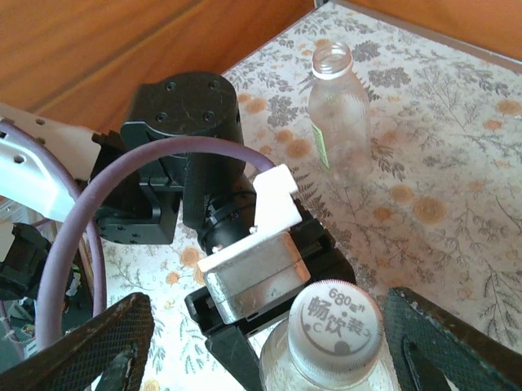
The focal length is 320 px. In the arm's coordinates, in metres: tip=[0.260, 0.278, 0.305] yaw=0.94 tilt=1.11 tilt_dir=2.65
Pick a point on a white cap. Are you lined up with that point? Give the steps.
White cap: at (336, 324)
Where the gripper would land, going straight down: (345, 386)
Error right in the picture ≈ 0.019 m (measured parallel to the ground, though from here the point appears left of the landing spot)
Error up in the picture ≈ -0.004 m
Picture right, in the arm's axes = (cos(yaw), sin(yaw)) = (cos(0.94), sin(0.94)) = (0.590, 0.808)
Picture up, in the arm's axes = (-sin(yaw), cos(yaw)) = (-0.808, 0.590)
Move = error right * picture right + error up * picture up = 0.019 * (0.590, 0.808) + (-0.004) * (-0.808, 0.590) = (0.014, 0.013) m
Goal = tip + move = (0.260, 0.278) + (0.014, 0.013) = (0.274, 0.291) m
Distance to move = sqrt(0.014^2 + 0.013^2) = 0.019 m
Lined up (within 0.02 m)? 0.019 < 0.02, so yes
